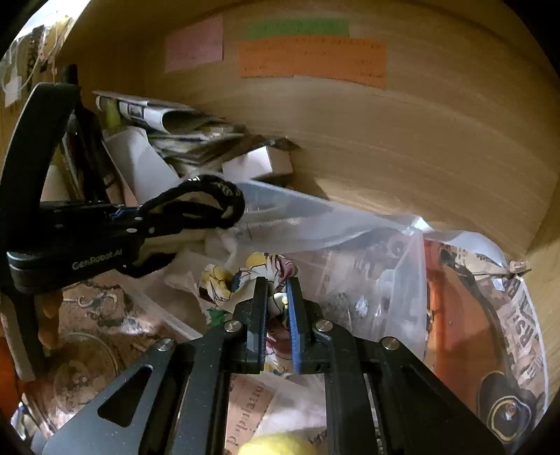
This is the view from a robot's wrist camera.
How far back from the lens is the bin at 350,224, in cm? Answer in a sentence.
Answer: The bin at 350,224 appears at a camera distance of 20.6 cm.
Which lies at the greater depth: the surface at 257,344 or the yellow-and-white patterned cloth at 224,280? Answer in a sentence.
Answer: When the surface at 257,344 and the yellow-and-white patterned cloth at 224,280 are compared by camera distance, the farther is the yellow-and-white patterned cloth at 224,280.
Of the surface at 136,314 and the surface at 317,116, which is a longer way from the camera? Answer in a sentence.
Answer: Between the surface at 136,314 and the surface at 317,116, the more distant from the lens is the surface at 317,116.
How far does the camera sit from the surface at 410,200, in cm? Answer in a sentence.
Answer: The surface at 410,200 lies at roughly 25.4 cm from the camera.
What's the z-distance of the surface at 274,96 from the camera, in cm? Answer in a sentence.
Answer: The distance between the camera and the surface at 274,96 comes out to 26.1 cm.
How far away does the surface at 241,180 sit from the point where this was shot, in cm? Answer in a sentence.
Answer: The distance between the camera and the surface at 241,180 comes out to 24.2 cm.
